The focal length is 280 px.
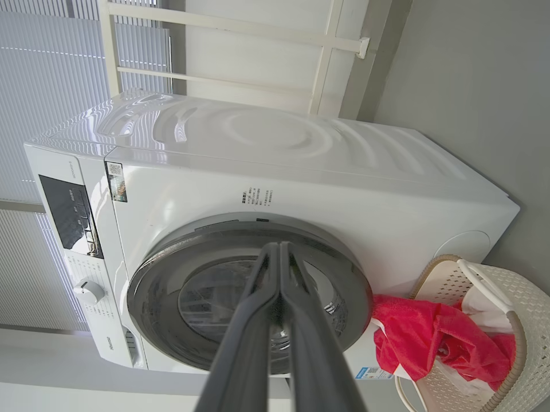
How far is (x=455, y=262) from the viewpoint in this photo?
51.4 centimetres

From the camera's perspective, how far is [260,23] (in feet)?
4.063

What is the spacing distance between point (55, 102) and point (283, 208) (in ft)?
4.882

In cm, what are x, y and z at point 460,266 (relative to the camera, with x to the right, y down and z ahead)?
(29.7, 9.6, 44.5)

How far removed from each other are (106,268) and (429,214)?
24.19 inches

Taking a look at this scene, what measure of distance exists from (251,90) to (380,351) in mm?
1212

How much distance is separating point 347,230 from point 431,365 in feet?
0.929

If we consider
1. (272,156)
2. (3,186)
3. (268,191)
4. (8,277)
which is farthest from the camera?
(8,277)

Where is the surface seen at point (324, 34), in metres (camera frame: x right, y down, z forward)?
(0.204, -0.714, 1.228)

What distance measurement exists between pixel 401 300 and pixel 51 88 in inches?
66.99

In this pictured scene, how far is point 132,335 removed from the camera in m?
0.651

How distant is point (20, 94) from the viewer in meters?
1.330

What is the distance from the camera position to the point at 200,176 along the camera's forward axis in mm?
447

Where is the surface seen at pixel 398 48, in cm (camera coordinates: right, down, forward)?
(45.3, -57.7, 108.1)

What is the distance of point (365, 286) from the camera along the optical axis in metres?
0.515

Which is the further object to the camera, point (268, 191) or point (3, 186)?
point (3, 186)

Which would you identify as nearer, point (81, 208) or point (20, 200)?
point (81, 208)

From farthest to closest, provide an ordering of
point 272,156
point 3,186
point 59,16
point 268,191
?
point 3,186
point 59,16
point 272,156
point 268,191

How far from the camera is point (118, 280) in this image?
0.554 metres

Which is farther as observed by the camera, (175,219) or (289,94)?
(289,94)

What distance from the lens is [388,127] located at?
2.861ft

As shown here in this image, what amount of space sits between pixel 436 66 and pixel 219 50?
2.934ft

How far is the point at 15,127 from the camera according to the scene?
1390 millimetres
